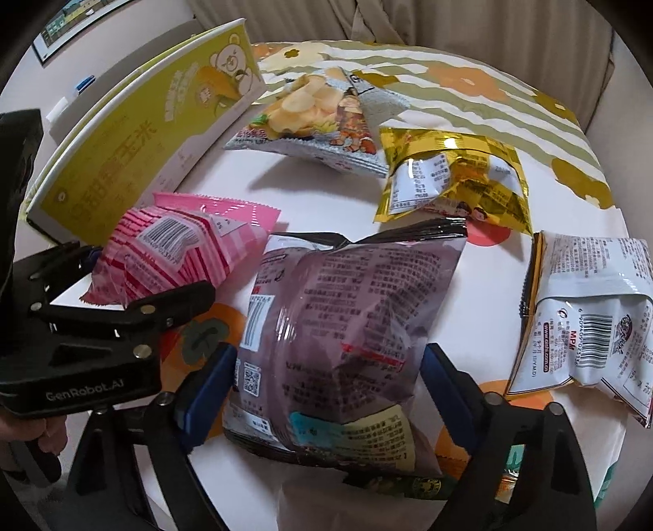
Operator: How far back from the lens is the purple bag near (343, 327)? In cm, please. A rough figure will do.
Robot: Close to 8 cm.
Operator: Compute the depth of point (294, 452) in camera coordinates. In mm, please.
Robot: Approximately 92 mm.
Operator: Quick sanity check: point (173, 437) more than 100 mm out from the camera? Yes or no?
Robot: No.
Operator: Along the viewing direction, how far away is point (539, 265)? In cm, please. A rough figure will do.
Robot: Somewhere near 12 cm.
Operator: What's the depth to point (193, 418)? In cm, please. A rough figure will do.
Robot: I'd estimate 6 cm.
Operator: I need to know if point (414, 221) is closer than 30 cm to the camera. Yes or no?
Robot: Yes.
